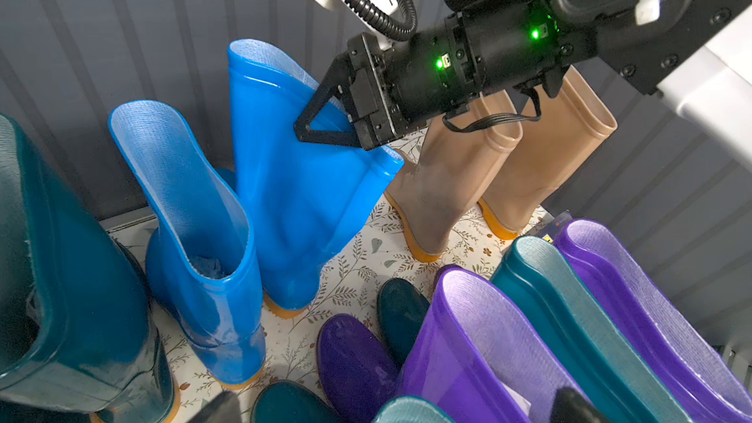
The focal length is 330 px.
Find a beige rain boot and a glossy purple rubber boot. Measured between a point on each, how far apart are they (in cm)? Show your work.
Beige rain boot: pixel (576, 124), depth ≈ 44.6 cm
Glossy purple rubber boot: pixel (690, 368), depth ≈ 21.4 cm
Difference in the image plane ≈ 22.1 cm
Depth difference = 44.6 - 21.4 = 23.2 cm
Distance = √(difference in the image plane² + depth difference²) = √(22.1² + 23.2²) = 32.0 cm
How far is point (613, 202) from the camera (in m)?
0.664
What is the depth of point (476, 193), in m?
0.408
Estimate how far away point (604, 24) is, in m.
0.164
